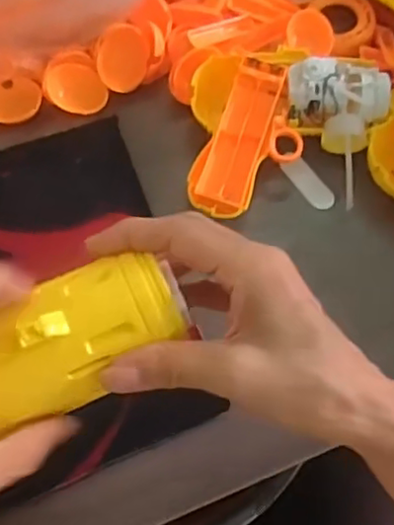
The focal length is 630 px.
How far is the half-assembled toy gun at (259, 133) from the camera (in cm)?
43.6
